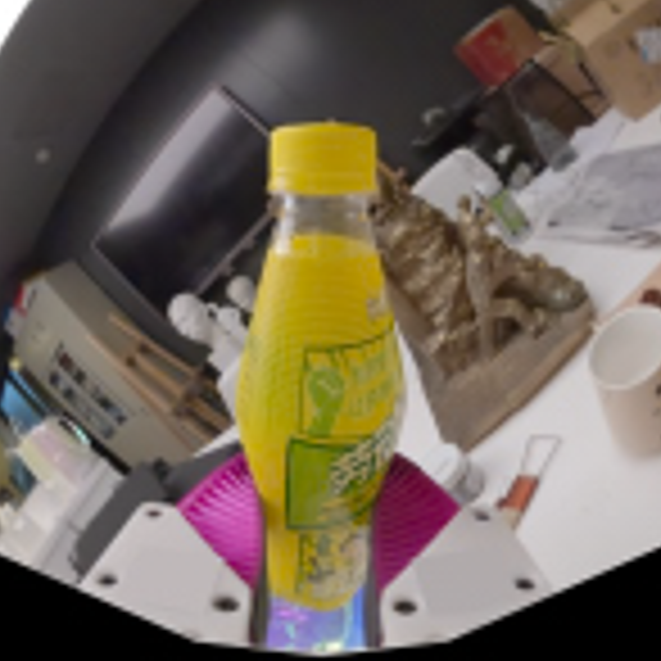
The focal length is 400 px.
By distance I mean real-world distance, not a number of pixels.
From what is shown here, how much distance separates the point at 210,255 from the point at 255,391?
8.533 feet

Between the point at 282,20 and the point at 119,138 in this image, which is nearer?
the point at 282,20

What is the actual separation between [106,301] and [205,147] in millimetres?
1497

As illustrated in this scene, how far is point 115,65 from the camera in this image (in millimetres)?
1828

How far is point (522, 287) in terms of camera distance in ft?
1.544

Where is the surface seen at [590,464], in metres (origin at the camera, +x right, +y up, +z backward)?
(0.255, -0.137, -0.309)

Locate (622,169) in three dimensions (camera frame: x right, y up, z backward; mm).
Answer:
(557, 287, -545)

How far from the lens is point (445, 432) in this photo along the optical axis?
492mm

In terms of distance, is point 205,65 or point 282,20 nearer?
point 282,20

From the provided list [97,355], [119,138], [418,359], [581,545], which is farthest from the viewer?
[97,355]

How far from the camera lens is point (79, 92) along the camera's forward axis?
1.759 metres

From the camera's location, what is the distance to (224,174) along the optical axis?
2295 mm

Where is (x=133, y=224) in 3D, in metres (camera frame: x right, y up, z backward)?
(-1.402, 0.735, -2.499)

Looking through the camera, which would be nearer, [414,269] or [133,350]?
[414,269]

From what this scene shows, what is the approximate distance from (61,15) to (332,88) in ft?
5.504

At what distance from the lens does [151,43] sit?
1917 millimetres

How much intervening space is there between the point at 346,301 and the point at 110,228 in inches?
118.66

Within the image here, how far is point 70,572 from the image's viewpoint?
42.56 inches

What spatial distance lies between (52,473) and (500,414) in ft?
6.108

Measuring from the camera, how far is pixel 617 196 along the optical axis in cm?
51.9

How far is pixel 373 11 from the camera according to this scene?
1.815 metres

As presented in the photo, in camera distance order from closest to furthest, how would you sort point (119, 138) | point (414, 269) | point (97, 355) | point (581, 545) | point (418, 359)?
point (581, 545)
point (414, 269)
point (418, 359)
point (119, 138)
point (97, 355)

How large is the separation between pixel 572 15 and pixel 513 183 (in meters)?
0.996
